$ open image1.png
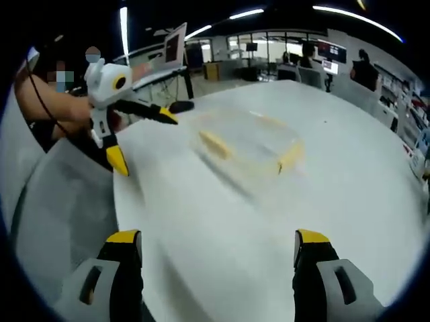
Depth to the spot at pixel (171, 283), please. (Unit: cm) 12.0
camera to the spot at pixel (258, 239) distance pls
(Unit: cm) 15.3
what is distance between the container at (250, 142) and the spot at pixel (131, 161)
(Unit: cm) 28.3
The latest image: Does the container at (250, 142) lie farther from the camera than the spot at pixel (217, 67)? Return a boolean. false
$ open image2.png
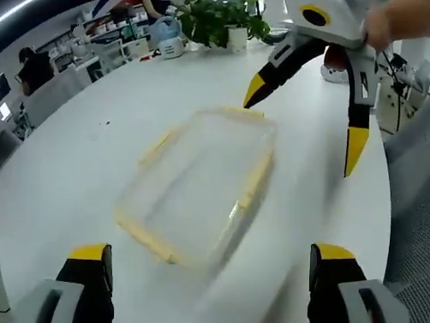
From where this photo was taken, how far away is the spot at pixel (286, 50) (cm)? 17.8
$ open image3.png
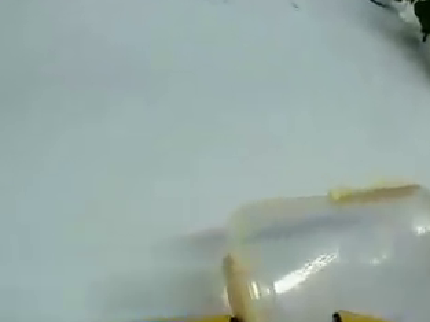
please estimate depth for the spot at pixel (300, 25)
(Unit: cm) 35.9
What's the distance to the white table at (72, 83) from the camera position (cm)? 22.1
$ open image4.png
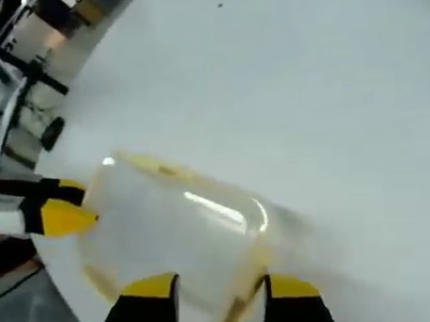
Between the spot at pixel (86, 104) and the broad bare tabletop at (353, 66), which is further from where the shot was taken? spot at pixel (86, 104)
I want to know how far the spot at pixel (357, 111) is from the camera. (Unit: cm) 17.3
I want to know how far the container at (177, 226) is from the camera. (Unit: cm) 19.2
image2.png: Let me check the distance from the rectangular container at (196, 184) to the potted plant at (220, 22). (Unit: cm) 63.0
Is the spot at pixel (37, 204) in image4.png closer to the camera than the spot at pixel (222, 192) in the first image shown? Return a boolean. true
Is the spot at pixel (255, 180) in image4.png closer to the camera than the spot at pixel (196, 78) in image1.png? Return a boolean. true
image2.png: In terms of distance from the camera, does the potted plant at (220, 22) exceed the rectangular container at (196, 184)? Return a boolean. true
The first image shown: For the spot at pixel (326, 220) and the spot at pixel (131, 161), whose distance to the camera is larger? spot at pixel (131, 161)
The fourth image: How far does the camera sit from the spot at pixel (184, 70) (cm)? 30.6
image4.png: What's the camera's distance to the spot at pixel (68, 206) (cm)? 15.4
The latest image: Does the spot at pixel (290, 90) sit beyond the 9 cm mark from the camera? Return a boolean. true
